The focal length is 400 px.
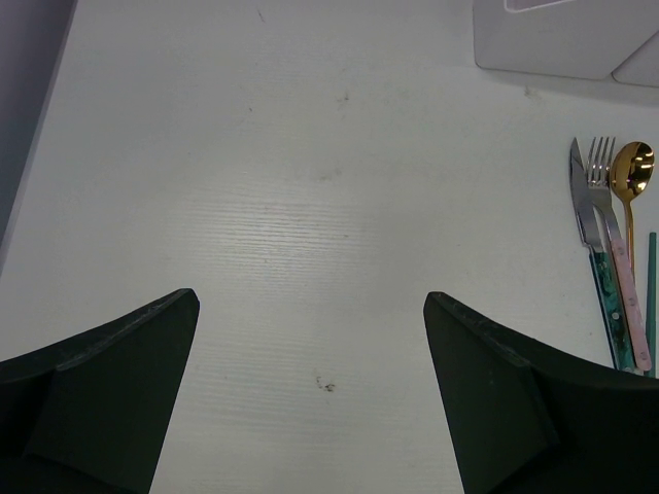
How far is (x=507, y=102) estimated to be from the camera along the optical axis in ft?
1.326

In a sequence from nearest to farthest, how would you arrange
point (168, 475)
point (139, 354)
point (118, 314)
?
point (139, 354) → point (168, 475) → point (118, 314)

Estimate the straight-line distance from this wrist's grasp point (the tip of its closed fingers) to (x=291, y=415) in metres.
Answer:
0.203

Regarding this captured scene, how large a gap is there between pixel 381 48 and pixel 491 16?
10.7 centimetres

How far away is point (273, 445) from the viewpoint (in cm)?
31.2

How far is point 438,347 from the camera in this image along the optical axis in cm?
13.3

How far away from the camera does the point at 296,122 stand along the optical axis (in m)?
0.388

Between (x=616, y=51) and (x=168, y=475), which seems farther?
(x=616, y=51)

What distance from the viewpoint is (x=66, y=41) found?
0.404m

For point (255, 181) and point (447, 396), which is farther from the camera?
point (255, 181)

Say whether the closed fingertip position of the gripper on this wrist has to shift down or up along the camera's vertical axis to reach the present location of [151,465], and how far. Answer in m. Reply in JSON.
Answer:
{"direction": "down", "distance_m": 0.044}

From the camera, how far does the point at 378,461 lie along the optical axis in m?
0.312

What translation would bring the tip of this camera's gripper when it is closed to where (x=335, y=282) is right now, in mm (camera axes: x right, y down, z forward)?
(14, 8, 198)

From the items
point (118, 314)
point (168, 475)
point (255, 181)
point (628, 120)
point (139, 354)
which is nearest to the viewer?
point (139, 354)

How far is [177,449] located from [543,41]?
0.479 m

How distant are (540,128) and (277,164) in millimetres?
263

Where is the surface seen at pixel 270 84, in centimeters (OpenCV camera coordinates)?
(-5.4, -16.8, 39.8)

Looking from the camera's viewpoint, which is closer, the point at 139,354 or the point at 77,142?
the point at 139,354

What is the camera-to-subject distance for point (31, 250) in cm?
34.5

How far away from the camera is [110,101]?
387 mm

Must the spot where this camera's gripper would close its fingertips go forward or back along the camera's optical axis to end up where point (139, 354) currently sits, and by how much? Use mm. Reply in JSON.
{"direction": "back", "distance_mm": 44}

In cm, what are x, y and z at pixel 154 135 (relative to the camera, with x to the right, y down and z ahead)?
(-16.1, -11.2, 37.9)

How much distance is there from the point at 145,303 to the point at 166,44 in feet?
0.868

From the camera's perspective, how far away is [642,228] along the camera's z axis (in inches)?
14.68

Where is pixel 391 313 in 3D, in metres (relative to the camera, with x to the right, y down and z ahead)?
(0.057, 0.051, 0.343)

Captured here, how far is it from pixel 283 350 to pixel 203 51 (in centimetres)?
30.8

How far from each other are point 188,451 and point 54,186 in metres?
0.261
